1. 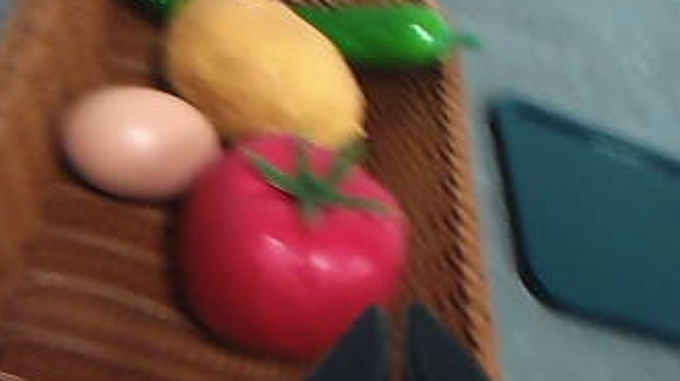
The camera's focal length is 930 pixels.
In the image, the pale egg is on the left.
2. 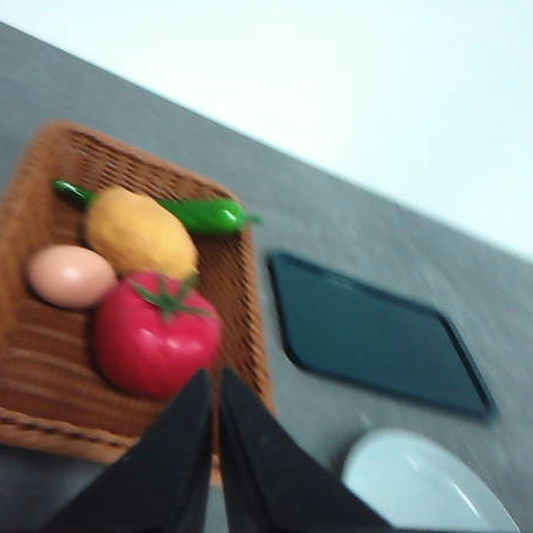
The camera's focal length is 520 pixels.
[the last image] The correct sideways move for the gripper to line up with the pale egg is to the left.
